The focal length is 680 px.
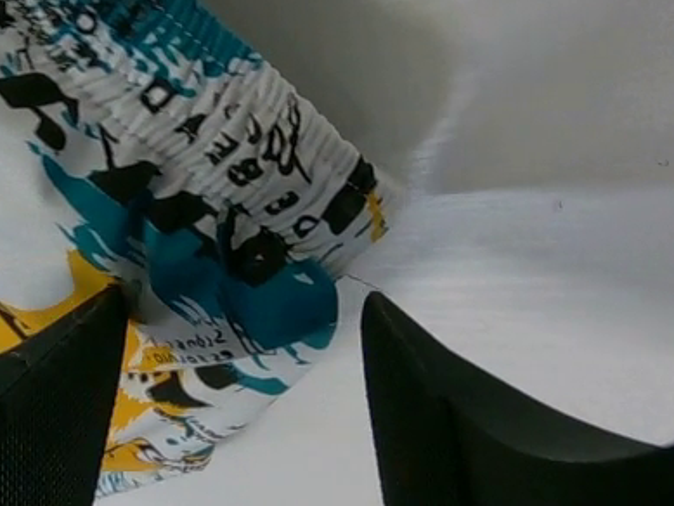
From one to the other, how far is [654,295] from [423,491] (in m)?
0.090

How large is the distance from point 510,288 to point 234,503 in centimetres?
17.6

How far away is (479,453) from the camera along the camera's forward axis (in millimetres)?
70

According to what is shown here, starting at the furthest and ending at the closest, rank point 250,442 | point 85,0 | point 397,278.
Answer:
point 250,442 → point 397,278 → point 85,0

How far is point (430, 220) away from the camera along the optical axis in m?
0.165

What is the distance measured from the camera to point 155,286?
5.50 inches

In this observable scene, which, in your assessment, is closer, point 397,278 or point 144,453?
point 397,278

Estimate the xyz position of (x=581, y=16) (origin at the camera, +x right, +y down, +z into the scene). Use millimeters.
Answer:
(44, -43, 126)

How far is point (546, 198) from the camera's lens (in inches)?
5.95

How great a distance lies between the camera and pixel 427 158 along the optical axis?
0.155 meters

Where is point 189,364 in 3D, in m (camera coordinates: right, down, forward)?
(-0.035, 0.026, 0.161)

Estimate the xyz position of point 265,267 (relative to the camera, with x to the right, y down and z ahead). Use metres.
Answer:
(-0.015, 0.003, 0.143)

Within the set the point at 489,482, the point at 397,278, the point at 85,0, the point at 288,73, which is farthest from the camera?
the point at 397,278

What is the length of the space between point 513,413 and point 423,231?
86 mm

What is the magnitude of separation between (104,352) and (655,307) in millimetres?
120

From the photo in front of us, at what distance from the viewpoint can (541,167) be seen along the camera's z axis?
147 millimetres

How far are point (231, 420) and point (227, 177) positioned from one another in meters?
0.078

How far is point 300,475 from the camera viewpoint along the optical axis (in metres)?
0.257

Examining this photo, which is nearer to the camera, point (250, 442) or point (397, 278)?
point (397, 278)

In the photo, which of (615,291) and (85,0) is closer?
(85,0)

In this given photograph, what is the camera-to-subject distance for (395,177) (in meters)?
0.161

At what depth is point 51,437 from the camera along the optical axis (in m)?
0.097
